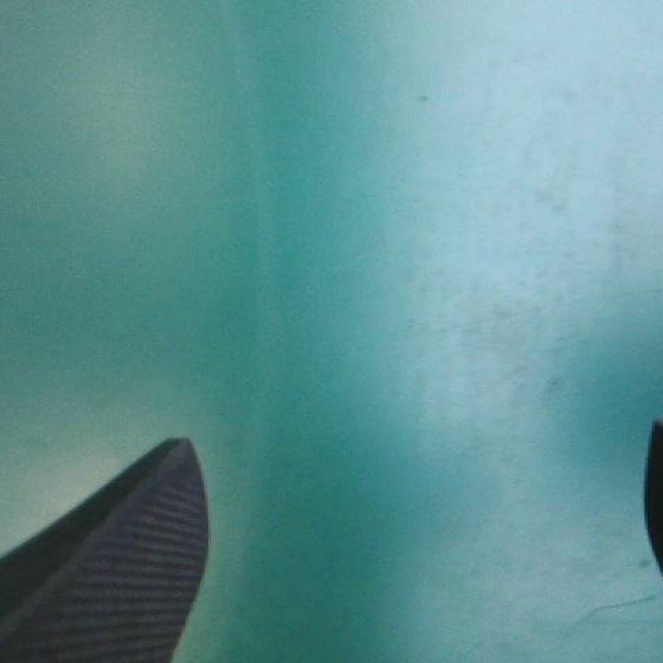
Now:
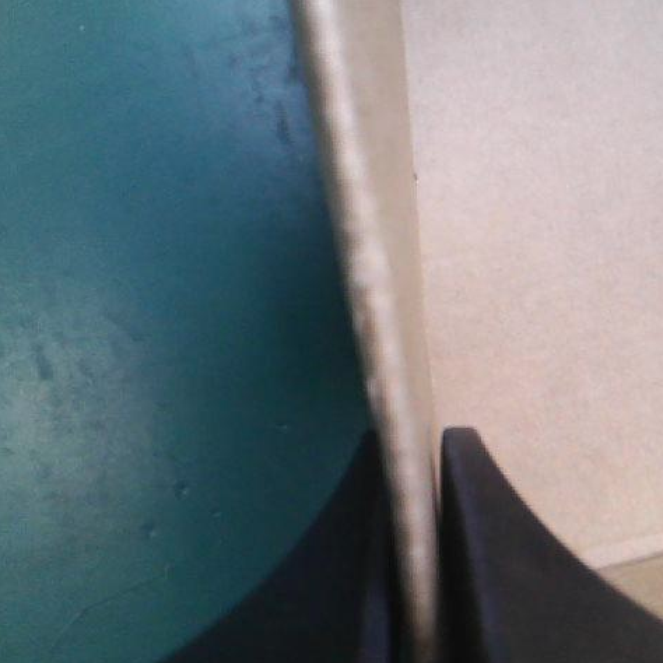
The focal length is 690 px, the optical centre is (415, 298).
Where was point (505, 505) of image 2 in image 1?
on the gripper
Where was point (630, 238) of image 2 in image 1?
out of view
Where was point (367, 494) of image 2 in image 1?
on the gripper
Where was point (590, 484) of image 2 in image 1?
out of view
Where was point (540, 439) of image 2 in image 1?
out of view
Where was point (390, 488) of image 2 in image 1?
on the gripper
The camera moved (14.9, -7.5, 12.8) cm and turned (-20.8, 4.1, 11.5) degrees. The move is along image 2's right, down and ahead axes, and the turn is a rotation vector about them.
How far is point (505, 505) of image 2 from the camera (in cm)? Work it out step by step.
In image 1: it moves with the camera, so can't triangulate
Depth ≈ 8.9 cm
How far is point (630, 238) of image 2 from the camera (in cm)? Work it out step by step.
In image 1: out of view, so can't triangulate
Depth ≈ 18.3 cm
